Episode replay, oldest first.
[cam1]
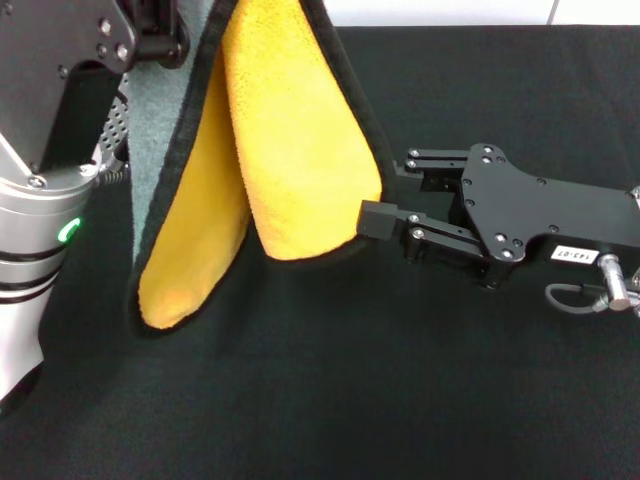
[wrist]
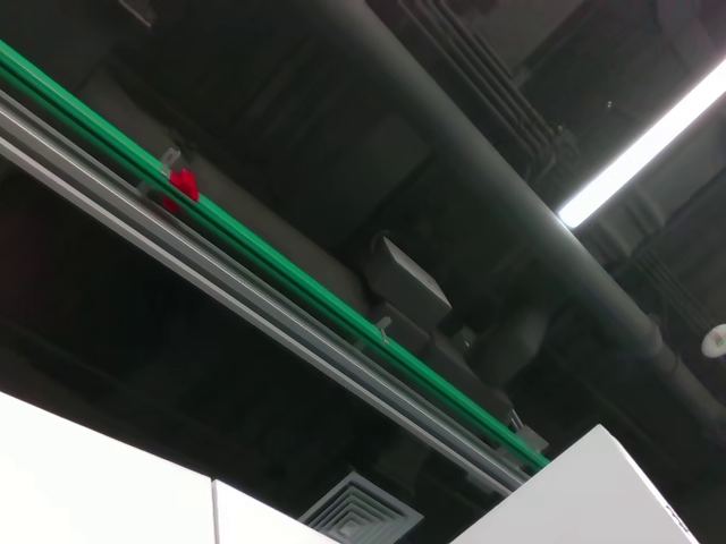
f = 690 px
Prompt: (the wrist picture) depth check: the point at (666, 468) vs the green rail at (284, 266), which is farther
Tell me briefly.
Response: The point at (666, 468) is more distant.

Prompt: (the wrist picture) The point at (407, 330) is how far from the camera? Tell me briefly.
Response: The point at (407, 330) sits about 2.64 metres away.

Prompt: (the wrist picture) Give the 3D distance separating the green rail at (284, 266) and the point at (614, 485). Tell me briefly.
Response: I'd say 1.43 metres.

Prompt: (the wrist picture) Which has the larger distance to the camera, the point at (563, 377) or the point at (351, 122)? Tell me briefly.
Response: The point at (563, 377) sits farther back.

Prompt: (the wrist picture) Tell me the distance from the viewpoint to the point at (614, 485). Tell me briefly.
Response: That's 0.97 metres.

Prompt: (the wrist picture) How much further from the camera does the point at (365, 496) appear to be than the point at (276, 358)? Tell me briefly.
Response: Around 0.41 metres deeper.

